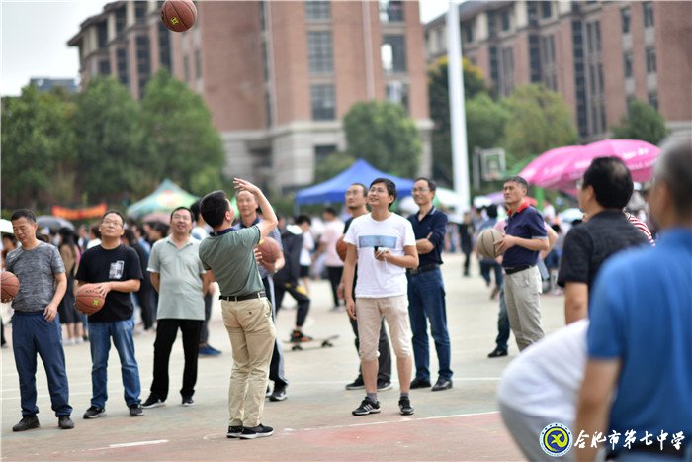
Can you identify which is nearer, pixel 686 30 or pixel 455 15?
pixel 455 15

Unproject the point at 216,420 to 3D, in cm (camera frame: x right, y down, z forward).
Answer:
(-116, 170, 948)

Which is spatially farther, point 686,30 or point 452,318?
point 686,30

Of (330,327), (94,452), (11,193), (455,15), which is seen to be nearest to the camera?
(94,452)

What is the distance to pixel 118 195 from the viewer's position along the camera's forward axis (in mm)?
63844

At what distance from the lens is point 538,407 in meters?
3.85

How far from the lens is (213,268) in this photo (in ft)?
28.2

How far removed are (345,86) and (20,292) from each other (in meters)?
62.0

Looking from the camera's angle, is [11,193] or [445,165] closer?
[11,193]

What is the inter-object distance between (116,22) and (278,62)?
52.3 ft

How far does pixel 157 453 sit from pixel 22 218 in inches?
108

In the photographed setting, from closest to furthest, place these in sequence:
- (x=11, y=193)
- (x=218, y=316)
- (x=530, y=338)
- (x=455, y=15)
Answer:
(x=530, y=338), (x=218, y=316), (x=455, y=15), (x=11, y=193)

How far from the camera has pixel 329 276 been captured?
21.3 meters

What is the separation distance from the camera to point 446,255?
156 feet

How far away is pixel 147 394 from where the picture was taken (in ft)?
37.1

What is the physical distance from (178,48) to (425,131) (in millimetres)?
19213

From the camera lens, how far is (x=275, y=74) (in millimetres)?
70875

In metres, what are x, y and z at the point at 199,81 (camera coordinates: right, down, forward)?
(-10.31, -10.48, 74.50)

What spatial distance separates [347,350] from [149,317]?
527cm

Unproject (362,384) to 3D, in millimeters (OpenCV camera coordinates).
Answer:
(169, 1583, 10961)

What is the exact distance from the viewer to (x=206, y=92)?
73.4m

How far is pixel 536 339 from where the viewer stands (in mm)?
9820

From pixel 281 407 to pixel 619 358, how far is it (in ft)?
22.8
